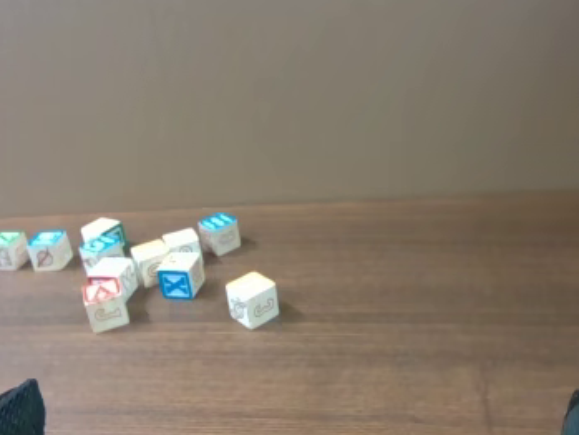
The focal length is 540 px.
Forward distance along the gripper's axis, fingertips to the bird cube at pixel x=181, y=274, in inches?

12.8 in

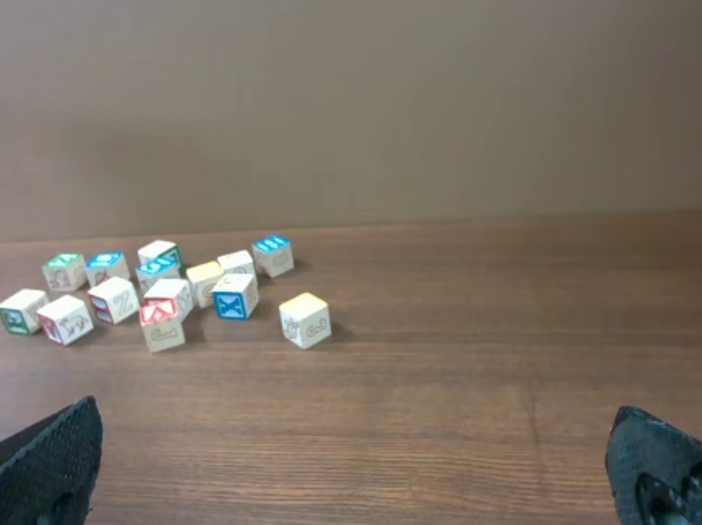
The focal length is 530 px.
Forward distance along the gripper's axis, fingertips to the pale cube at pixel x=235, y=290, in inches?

12.8 in

